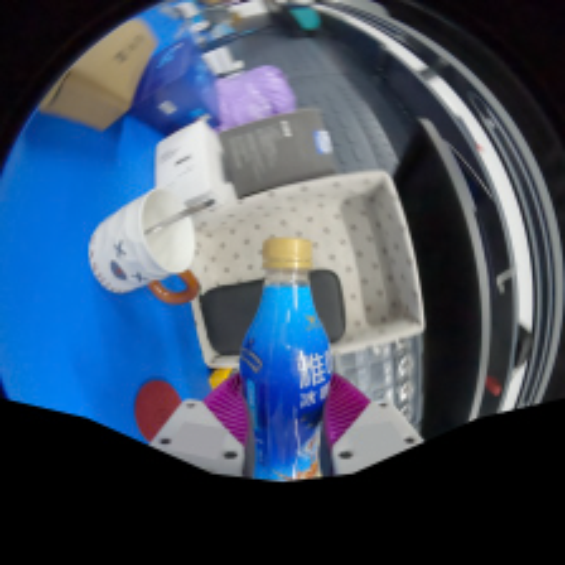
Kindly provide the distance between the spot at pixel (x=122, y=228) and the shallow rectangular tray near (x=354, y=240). Roughly 33.5cm
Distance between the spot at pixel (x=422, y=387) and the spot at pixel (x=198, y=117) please Roughly 67.0cm
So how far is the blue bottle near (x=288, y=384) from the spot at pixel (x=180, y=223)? Roughly 19.1cm
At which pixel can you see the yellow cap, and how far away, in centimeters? (x=291, y=256), 10.6cm
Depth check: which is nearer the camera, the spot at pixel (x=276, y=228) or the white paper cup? The white paper cup
